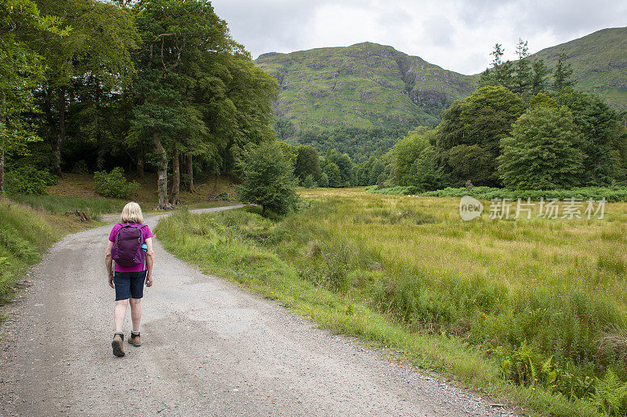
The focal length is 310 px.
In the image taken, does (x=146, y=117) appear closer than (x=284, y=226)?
No

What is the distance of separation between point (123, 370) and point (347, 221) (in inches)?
556

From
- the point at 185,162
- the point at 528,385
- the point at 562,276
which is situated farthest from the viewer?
the point at 185,162

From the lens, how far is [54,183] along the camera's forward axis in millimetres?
22767

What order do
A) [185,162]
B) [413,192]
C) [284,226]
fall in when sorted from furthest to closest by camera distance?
[413,192] → [185,162] → [284,226]

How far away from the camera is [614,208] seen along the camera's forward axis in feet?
62.9

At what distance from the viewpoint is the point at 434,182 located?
4748 cm

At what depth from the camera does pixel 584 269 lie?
7.79 m

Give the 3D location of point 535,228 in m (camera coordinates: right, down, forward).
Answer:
(10.11, 0.90, 14.13)

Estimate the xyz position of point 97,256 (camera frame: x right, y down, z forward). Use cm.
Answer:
(-661, 146, 961)

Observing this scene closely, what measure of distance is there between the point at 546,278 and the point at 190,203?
26.6 m

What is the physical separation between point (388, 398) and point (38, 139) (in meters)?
11.5

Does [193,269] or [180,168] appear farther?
[180,168]

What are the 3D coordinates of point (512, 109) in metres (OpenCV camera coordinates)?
(26.43, -13.15, 41.12)

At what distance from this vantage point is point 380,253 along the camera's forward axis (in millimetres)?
10013

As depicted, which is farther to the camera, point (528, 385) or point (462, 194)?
point (462, 194)

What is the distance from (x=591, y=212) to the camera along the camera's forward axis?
60.8 ft

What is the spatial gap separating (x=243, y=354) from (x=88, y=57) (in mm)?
26503

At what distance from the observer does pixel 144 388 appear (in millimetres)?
3347

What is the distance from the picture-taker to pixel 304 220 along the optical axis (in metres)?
17.3

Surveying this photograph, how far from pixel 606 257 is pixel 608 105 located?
42125 mm

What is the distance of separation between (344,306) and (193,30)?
24.6 metres

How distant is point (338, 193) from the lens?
167 feet
